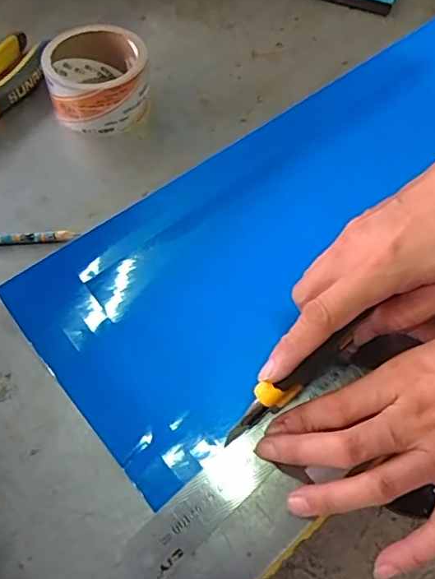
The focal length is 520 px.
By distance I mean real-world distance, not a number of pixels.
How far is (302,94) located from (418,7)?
20.1 centimetres

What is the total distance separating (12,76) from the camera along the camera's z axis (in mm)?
454

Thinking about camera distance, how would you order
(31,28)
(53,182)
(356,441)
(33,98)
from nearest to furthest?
1. (356,441)
2. (53,182)
3. (33,98)
4. (31,28)

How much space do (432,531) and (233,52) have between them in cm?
44.1

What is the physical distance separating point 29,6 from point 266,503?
1.796 feet

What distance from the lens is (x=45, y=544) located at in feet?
0.975

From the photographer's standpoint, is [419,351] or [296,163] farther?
[296,163]

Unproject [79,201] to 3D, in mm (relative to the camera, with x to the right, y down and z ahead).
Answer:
(-112, -72, 415)

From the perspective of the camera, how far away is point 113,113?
17.05 inches

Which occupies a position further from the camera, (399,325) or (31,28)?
(31,28)

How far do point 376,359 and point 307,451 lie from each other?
88mm

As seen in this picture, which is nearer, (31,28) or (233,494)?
(233,494)

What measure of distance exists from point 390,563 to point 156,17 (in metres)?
0.535

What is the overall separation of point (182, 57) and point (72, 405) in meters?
0.361

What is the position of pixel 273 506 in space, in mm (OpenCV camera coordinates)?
(32, 123, 311)

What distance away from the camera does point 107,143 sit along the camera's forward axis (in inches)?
17.54

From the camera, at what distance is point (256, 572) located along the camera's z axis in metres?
0.295

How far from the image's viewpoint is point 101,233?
367mm

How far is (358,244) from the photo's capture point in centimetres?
30.1

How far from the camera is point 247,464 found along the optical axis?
321 millimetres

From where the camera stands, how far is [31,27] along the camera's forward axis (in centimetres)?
52.1

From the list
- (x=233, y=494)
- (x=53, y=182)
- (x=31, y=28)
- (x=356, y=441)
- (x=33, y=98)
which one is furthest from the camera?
(x=31, y=28)

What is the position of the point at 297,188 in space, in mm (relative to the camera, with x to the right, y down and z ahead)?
(65, -82, 421)
